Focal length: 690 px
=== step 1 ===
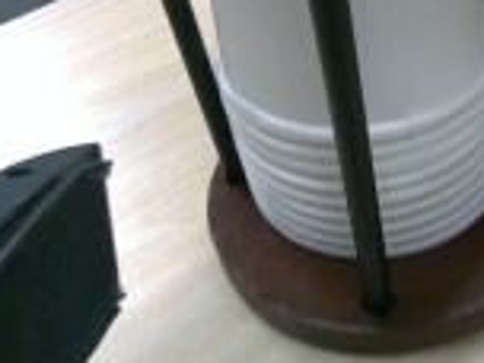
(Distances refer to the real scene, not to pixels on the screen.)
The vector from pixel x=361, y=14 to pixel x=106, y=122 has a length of 15 cm.
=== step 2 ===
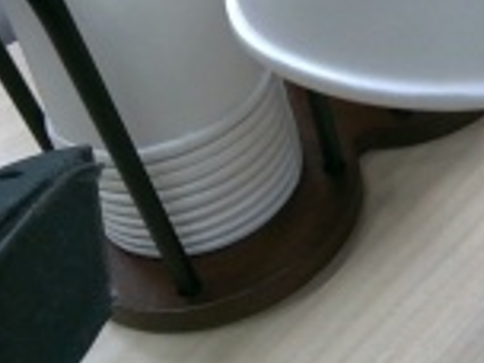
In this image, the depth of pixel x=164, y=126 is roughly 20 cm.
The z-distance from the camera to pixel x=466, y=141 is 25 cm.
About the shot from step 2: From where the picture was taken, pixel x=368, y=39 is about 10 cm away.
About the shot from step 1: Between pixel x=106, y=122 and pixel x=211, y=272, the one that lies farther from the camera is pixel x=106, y=122.
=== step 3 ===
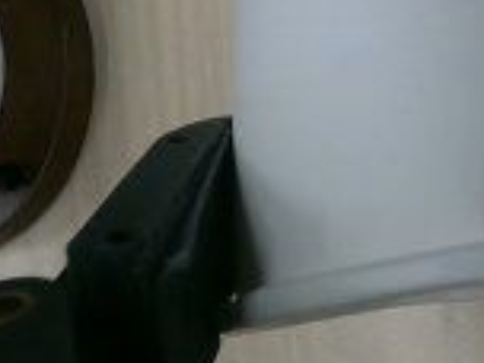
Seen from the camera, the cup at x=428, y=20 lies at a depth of 6 cm.
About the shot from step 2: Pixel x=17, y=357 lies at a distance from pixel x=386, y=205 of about 18 cm.
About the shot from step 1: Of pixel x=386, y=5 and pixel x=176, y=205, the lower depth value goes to pixel x=386, y=5.
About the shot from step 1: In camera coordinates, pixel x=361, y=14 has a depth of 13 cm.
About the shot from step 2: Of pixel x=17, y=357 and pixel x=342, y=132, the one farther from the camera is pixel x=342, y=132.
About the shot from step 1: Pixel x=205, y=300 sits 20 cm from the camera.
